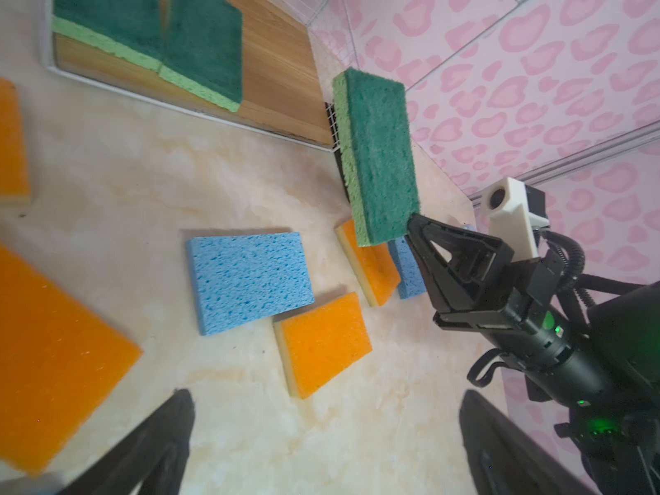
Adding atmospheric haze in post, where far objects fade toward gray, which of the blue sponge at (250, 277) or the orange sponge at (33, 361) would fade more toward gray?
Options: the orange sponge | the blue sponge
the blue sponge
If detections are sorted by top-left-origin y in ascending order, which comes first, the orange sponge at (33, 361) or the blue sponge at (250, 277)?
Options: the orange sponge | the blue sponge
the blue sponge
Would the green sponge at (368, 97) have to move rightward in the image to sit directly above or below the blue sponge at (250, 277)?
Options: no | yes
no
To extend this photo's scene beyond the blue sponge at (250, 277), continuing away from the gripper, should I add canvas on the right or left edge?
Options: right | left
left
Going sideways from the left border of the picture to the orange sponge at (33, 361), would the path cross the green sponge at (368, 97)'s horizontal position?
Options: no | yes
no
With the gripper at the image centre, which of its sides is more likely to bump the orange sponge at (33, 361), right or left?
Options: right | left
left
